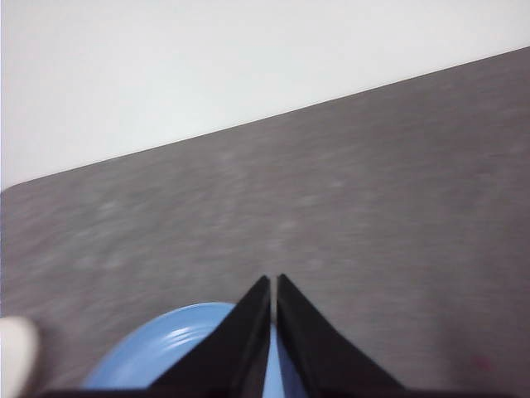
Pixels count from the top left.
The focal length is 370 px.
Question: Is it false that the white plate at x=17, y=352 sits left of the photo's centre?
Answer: no

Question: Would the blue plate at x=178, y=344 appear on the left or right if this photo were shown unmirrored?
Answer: left

